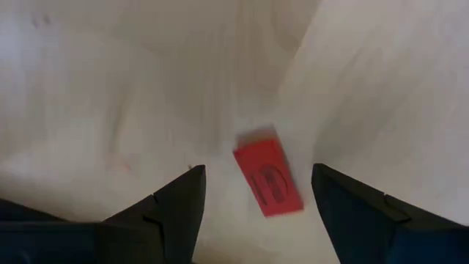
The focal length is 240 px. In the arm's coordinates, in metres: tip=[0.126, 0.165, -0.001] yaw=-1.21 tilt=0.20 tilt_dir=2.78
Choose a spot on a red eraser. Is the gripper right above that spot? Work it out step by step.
Red eraser: at (267, 180)
Going straight down, the gripper lands at: (259, 163)
Gap right in the image ≈ 0.005 m
Gap up in the image ≈ -0.009 m
Image right, in the arm's axes = (cos(yaw), sin(yaw)) = (cos(-1.21), sin(-1.21)) = (0.353, -0.936)
Image up, in the arm's axes = (-sin(yaw), cos(yaw)) = (0.936, 0.353)
Move = gap right * image right + gap up * image up = 0.005 * (0.353, -0.936) + (-0.009) * (0.936, 0.353) = (-0.007, -0.008) m
New position = tip + move = (0.126, 0.165) + (-0.007, -0.008) = (0.119, 0.157) m
Length of the move = sqrt((-0.007)^2 + (-0.008)^2) = 0.011 m
Lined up (within 0.02 m)? 0.011 < 0.02, so yes
